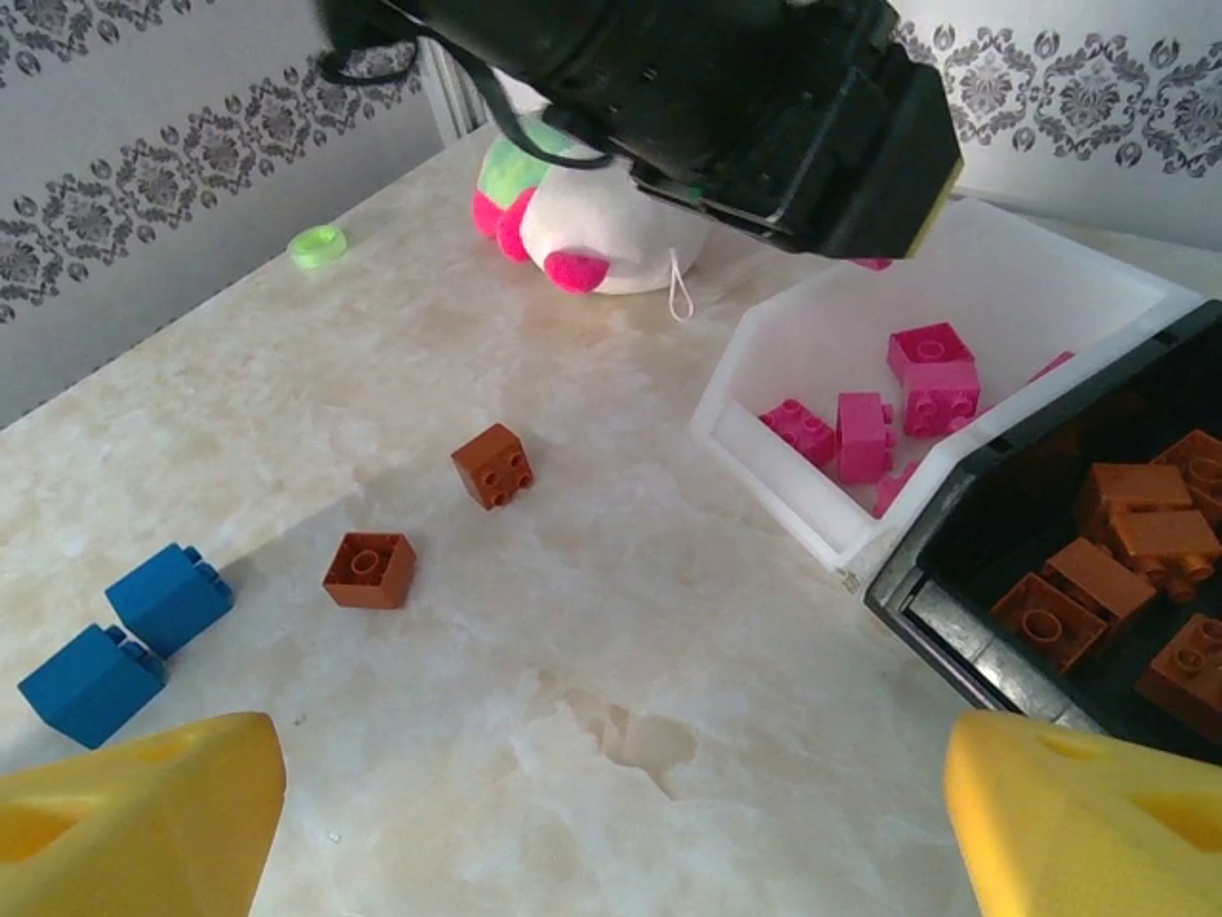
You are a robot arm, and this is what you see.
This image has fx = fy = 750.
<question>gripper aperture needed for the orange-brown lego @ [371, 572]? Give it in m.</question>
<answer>About 0.039 metres</answer>
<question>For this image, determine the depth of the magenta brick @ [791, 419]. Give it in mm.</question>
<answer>About 372 millimetres</answer>
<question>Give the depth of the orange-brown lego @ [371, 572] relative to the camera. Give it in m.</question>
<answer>About 0.356 metres</answer>
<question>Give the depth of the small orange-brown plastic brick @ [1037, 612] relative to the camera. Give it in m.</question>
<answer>About 0.279 metres</answer>
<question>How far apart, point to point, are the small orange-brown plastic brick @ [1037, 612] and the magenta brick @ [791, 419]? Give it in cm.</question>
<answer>About 14.0 centimetres</answer>
